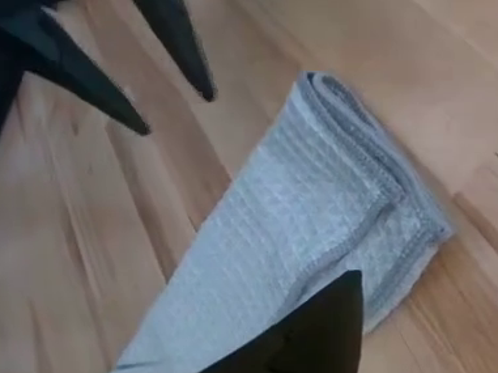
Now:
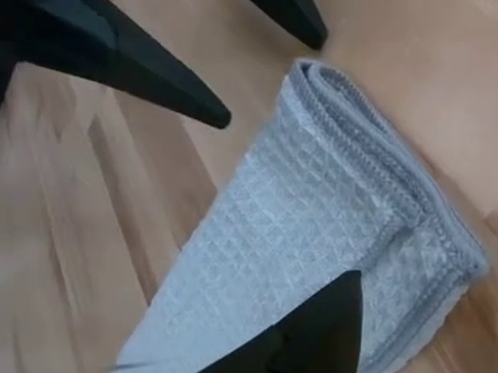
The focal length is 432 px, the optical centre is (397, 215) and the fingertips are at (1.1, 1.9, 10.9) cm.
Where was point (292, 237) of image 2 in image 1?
[297, 215]
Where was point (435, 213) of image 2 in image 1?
[413, 192]
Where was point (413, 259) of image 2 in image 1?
[395, 228]
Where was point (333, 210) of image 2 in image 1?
[332, 192]
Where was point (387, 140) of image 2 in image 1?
[377, 136]
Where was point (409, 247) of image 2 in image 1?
[392, 220]
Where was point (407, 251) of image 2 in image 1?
[390, 223]
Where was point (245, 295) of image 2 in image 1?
[257, 264]
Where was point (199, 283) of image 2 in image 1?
[216, 255]
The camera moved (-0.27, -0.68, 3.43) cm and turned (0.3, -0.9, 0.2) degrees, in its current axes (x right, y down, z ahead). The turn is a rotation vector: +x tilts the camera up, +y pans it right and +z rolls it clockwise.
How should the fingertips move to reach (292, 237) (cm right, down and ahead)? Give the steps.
Same point in image 1: (297, 215)
Lens distortion: small
With the camera's turn undone = (297, 215) rotated by (-0.3, 0.9, -0.2) degrees = (304, 218)
Parallax in y = 218 - 237 = -19 px
Pixels from centre = 218 - 215 = 3 px
Depth = (focal length * move down - pixels from centre * move ahead) / parallax = (432 * (-0.68) - 3 * 3.43) / (-19) = (-293.76 - 10.29) / (-19) = -304.05 / (-19) = 16.0 cm
Right of the camera = (x - centre x) * depth / focal length = (292 - 397) * 16.0 / 432 = -3.9 cm
Down from the camera = (y - centre y) * depth / focal length = (237 - 215) * 16.0 / 432 = 0.8 cm
Offset = (right, down, depth) - fingertips = (-3.9, 0.8, 16.0) - (1.1, 1.9, 10.9) = (-5.0, -1.1, 5.1) cm
Would the fingertips close on that exact spot? no
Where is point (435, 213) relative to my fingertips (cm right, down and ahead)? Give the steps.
Same point in image 1: (413, 192)
Lens distortion: small
With the camera's turn undone = (413, 192) rotated by (-0.3, 0.9, -0.2) degrees = (420, 194)
Parallax in y = 194 - 213 = -19 px
Pixels from centre = 194 - 215 = -21 px
Depth = (focal length * move down - pixels from centre * move ahead) / parallax = (432 * (-0.68) - (-21) * 3.43) / (-19) = (-293.76 - (-72.03)) / (-19) = -221.73 / (-19) = 11.7 cm
Right of the camera = (x - centre x) * depth / focal length = (435 - 397) * 11.7 / 432 = 1.0 cm
Down from the camera = (y - centre y) * depth / focal length = (213 - 215) * 11.7 / 432 = -0.1 cm
Offset = (right, down, depth) - fingertips = (1.0, -0.1, 11.7) - (1.1, 1.9, 10.9) = (-0.1, -2.0, 0.8) cm
Would the fingertips close on that exact spot? maybe
